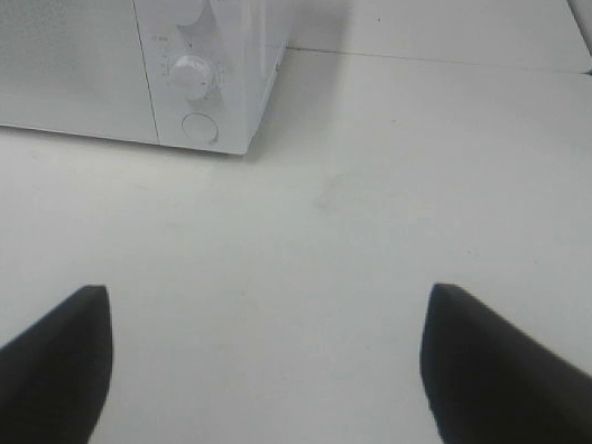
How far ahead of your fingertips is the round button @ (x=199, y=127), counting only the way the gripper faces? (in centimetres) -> ~43.3 cm
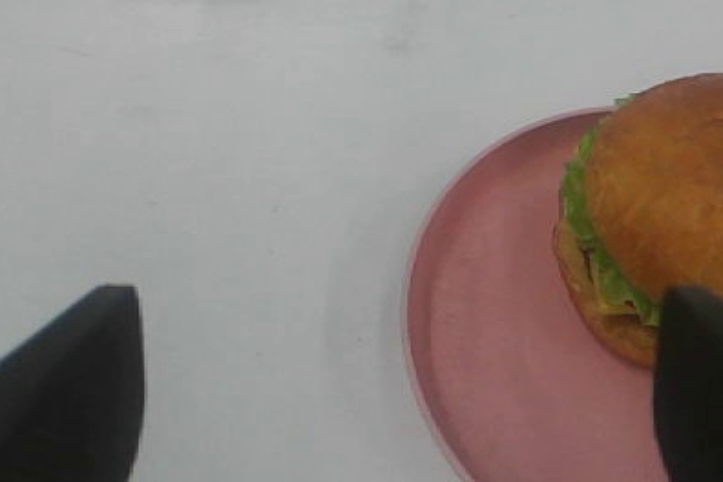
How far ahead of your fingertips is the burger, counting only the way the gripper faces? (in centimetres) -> ~17.5 cm
